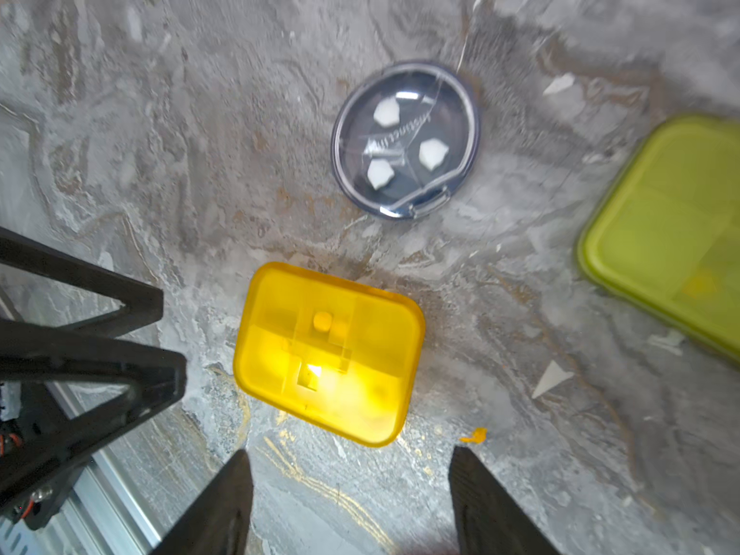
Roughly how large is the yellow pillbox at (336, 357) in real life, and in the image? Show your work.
Actual size ≈ 9.4 cm
Endpoints: (239, 331), (414, 378)
Apparent size = √((414 − 239)² + (378 − 331)²) = 181 px
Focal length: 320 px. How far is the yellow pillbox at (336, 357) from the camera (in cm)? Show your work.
Depth = focal length × actual size / apparent size = 320 × 9.4 / 181 = 16.6 cm
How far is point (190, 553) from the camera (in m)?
0.061
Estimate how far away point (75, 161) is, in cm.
26.2
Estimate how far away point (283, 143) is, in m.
0.203
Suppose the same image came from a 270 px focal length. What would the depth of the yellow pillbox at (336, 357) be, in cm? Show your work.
Depth = focal length × actual size / apparent size = 270 × 9.4 / 181 = 14.0 cm
